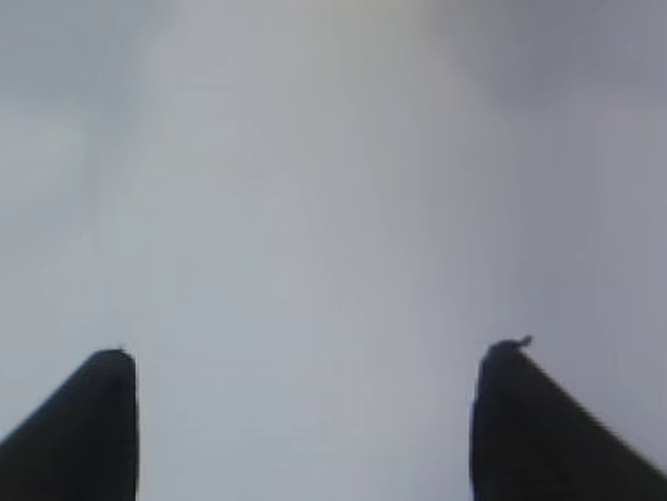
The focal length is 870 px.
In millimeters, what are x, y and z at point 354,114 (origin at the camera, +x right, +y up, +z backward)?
(7, 45, -291)

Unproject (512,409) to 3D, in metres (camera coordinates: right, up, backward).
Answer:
(0.021, -0.018, -0.104)

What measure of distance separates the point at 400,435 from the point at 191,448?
0.072m

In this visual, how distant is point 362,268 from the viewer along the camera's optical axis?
29.9 cm

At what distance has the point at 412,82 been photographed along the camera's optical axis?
29.3 centimetres

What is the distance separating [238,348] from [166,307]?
2.8 cm

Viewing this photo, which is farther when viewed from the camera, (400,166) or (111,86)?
(400,166)

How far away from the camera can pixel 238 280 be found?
0.955ft

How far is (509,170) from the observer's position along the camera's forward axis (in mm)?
305

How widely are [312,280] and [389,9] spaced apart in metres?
0.094

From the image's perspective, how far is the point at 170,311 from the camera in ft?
0.945

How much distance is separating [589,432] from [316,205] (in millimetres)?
200

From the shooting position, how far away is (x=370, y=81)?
0.952 feet

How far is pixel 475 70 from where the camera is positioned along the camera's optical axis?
0.297 metres

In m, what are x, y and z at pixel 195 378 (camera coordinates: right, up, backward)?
(-0.046, -0.042, -0.293)

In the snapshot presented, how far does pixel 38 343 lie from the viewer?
28.1cm

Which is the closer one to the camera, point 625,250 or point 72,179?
point 72,179

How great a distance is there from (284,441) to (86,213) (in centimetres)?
10.2

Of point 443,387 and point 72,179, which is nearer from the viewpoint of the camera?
point 72,179

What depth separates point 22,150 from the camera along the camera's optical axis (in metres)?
0.271
